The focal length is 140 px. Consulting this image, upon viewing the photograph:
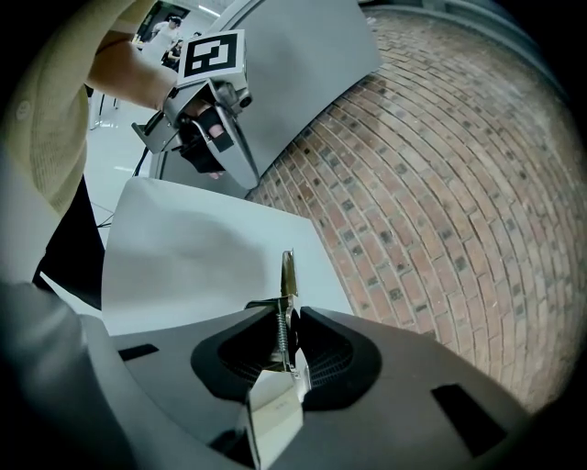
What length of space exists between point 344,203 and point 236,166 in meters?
0.475

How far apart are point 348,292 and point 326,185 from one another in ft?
1.486

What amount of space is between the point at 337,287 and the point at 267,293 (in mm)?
308

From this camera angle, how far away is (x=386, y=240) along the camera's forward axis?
0.428 metres

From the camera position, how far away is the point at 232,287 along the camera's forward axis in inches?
8.73

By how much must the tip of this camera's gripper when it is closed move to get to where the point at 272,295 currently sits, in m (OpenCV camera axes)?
(-0.030, 0.068, 0.163)

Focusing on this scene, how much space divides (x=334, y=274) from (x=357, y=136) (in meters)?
0.580

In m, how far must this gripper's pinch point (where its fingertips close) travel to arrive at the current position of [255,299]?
0.157

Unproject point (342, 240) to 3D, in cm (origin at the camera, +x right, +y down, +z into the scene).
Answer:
(20.5, 1.6, 53.1)

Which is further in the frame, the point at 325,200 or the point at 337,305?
the point at 325,200

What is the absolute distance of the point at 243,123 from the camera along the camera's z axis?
17.83 inches

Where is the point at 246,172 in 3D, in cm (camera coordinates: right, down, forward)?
(-5.3, -7.6, 15.2)

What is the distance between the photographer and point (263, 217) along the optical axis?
38.3 cm

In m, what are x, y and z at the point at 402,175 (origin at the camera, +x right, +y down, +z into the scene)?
(0.390, -0.212, 0.386)

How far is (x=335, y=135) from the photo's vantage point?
540 millimetres

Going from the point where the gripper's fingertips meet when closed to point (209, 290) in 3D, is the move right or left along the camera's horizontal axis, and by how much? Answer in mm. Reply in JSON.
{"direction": "left", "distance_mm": 122}

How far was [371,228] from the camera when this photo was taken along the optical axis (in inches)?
18.16

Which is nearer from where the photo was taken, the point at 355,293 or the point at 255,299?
the point at 255,299

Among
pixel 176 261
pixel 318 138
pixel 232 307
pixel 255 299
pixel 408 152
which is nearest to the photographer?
pixel 176 261

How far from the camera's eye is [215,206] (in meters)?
0.283

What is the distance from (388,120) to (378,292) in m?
0.673

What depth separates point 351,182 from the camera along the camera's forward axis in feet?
1.658

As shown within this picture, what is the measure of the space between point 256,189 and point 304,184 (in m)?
0.385

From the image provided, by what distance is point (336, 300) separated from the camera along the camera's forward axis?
42.4 cm

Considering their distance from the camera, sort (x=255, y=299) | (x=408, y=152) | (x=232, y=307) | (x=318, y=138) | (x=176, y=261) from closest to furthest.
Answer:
(x=176, y=261) → (x=232, y=307) → (x=255, y=299) → (x=408, y=152) → (x=318, y=138)

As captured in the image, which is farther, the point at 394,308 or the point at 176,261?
the point at 394,308

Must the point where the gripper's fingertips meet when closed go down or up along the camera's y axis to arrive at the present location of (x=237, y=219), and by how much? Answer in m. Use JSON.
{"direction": "up", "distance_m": 0.091}
